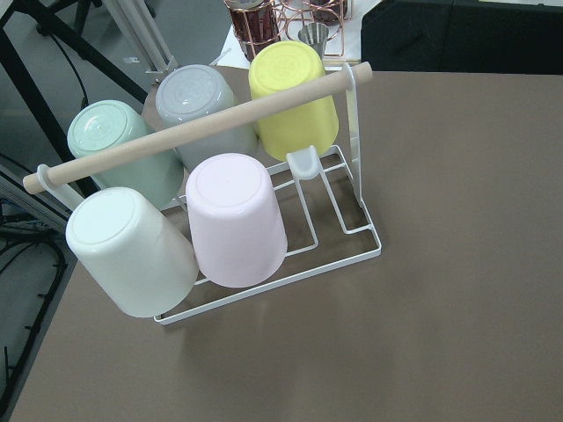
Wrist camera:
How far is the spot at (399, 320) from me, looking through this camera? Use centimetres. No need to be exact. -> About 36 centimetres.
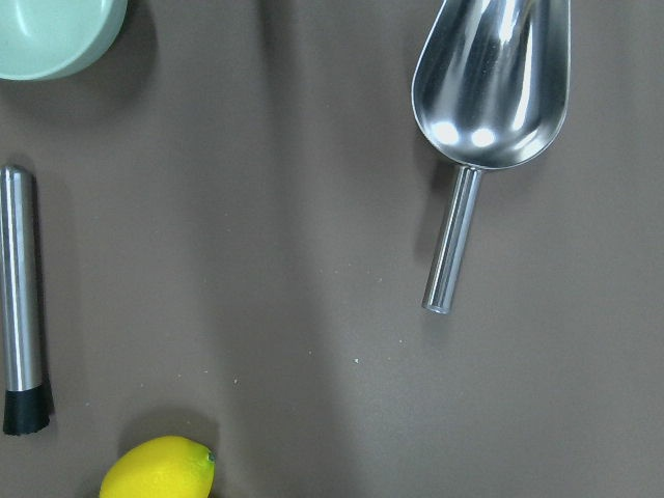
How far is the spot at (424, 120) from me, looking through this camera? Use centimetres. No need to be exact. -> About 31 centimetres.
